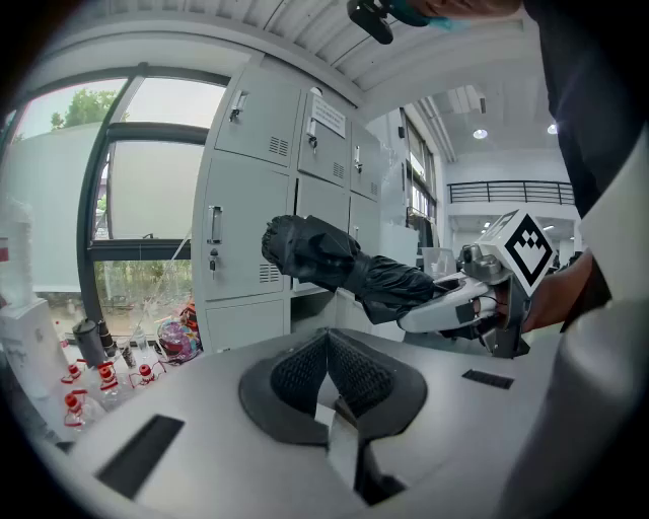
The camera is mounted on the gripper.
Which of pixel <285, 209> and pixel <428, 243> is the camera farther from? When pixel <285, 209> and pixel <428, 243> are compared by camera distance, the farther is pixel <428, 243>.
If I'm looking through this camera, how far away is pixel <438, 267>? The range from the camera to pixel <438, 267> is 1.587 metres.
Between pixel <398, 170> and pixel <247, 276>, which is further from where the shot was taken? Comparing pixel <398, 170> and pixel <247, 276>, the more distant object is pixel <398, 170>.
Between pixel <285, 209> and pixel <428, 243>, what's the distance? Pixel <285, 209> and pixel <428, 243> are 2.517 metres apart.
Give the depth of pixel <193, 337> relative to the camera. Pixel <193, 337> is at a depth of 0.716 metres.
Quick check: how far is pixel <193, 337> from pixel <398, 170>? The Euclidean distance from pixel <193, 337> to pixel <398, 170> measures 1.983 metres.
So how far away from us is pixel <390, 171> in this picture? The distance between the lens and pixel <390, 171> is 1.063 metres.
